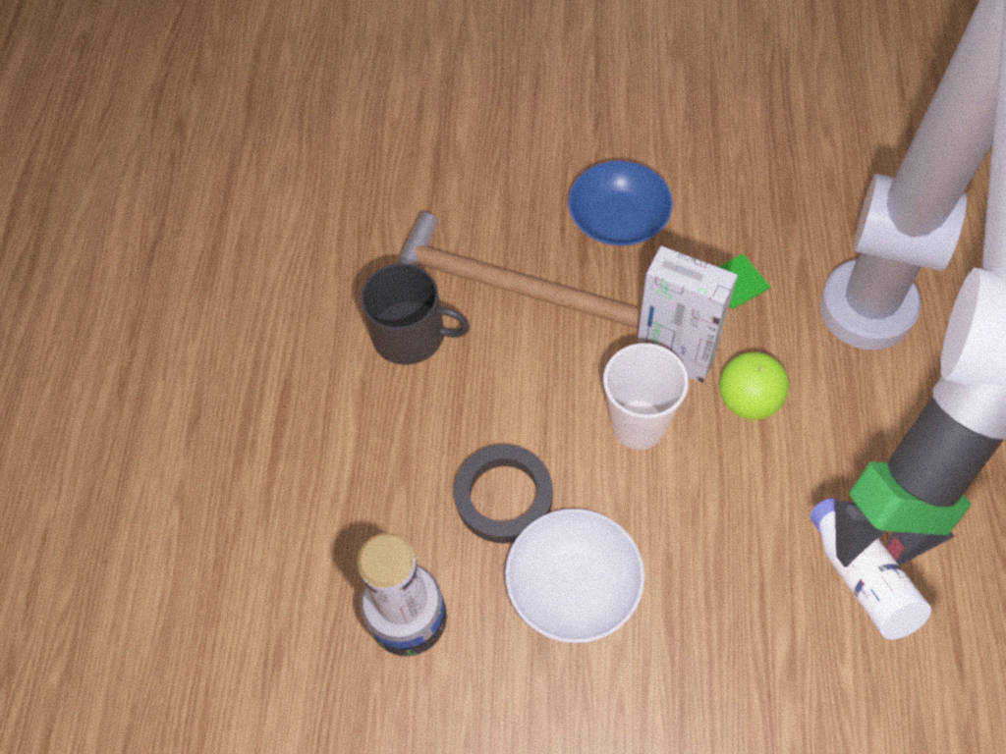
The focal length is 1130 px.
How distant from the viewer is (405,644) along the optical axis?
115.8 cm

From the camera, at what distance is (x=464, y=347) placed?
1380 millimetres

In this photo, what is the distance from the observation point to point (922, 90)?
1.54 metres

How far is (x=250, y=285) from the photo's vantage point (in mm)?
1434

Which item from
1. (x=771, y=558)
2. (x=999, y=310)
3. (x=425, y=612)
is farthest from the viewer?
(x=771, y=558)

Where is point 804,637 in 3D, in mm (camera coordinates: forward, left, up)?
(1199, -320, -278)

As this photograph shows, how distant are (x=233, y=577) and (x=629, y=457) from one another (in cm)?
46.7

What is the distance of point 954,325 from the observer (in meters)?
0.86

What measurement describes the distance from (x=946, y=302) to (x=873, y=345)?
12.3 centimetres

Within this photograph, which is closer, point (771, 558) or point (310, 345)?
point (771, 558)

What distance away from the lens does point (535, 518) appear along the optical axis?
1247 mm

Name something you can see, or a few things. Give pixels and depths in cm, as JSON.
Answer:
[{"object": "tile", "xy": [745, 281], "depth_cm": 140.4}, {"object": "hammer", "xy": [509, 278], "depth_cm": 139.4}]

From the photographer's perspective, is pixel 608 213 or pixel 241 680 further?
pixel 608 213

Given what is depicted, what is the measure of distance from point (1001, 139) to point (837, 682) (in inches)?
23.83

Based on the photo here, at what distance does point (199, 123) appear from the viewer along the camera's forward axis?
5.125 ft

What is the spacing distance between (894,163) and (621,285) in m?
0.41

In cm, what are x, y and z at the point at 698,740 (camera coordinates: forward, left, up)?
(115.4, -20.0, -37.3)

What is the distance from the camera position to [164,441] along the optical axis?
4.381 feet
